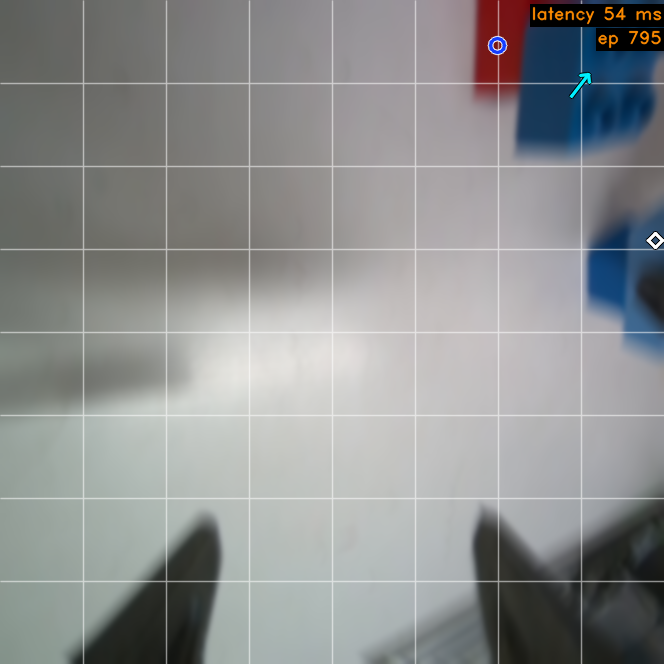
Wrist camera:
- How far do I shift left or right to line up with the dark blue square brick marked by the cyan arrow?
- About 2.4 in to the right, I think.
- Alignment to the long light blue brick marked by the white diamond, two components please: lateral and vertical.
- Slide 5.0 in to the right and 1.9 in up.
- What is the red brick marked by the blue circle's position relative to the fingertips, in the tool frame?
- About 1.7 in to the right, 4.3 in up and 2.9 in forward.
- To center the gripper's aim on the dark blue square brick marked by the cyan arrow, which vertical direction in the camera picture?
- Head up to aim at the dark blue square brick marked by the cyan arrow.
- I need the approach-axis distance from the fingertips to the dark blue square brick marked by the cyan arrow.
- Estimated 2.0 in.
